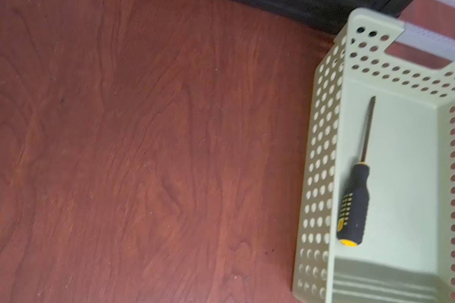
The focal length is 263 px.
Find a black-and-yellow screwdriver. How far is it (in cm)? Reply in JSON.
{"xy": [355, 202], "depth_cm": 30.2}
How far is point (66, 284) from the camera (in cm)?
25.7
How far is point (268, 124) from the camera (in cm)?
32.4
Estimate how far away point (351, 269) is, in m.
0.312
